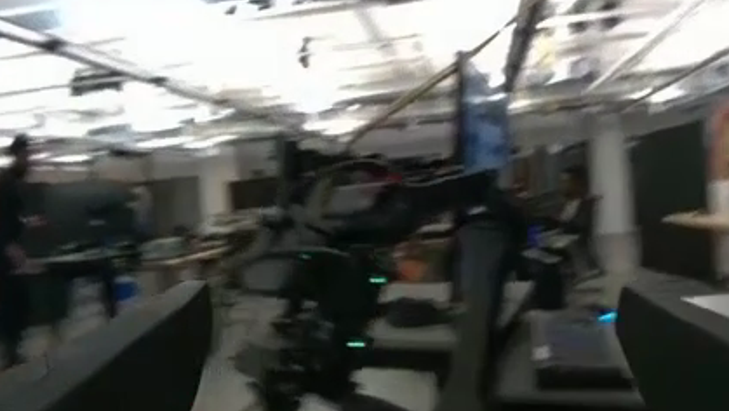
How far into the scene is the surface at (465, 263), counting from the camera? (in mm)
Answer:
694
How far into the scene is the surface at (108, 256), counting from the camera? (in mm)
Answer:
4277
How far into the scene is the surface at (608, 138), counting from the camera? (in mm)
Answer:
4957
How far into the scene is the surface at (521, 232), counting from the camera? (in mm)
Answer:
690
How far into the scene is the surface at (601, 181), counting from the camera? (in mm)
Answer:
4957
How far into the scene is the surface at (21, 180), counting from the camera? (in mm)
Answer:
4075
